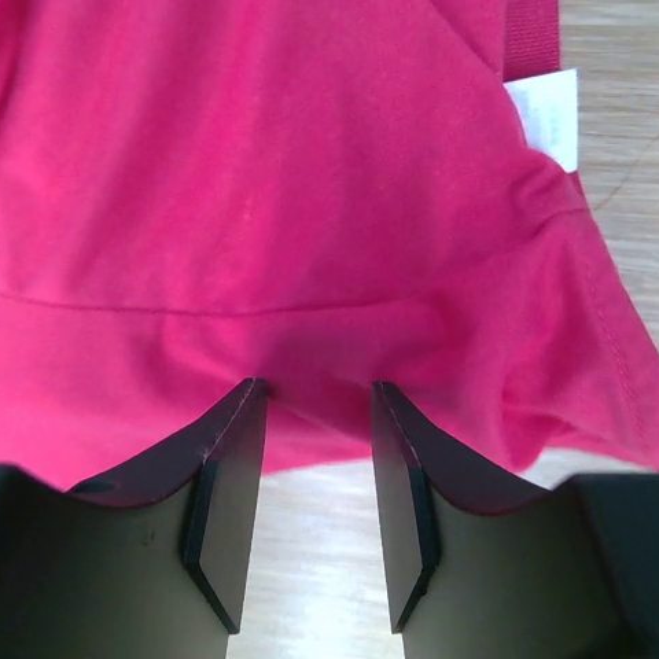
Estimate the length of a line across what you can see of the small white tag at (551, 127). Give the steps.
Actual span ≈ 2.4 cm
Edges: (540, 75), (559, 164)
Span in pixels = √((559 - 540)² + (164 - 75)²) = 91 px
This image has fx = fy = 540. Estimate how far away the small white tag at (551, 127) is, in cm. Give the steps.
Distance = focal length · actual span / span in pixels = 540 · 2.4 / 91 = 14.2 cm
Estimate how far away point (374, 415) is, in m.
0.143
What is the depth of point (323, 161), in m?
0.148
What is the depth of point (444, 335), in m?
0.155
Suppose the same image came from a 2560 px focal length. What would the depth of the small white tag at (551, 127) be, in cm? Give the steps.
Distance = focal length · actual span / span in pixels = 2560 · 2.4 / 91 = 67.5 cm
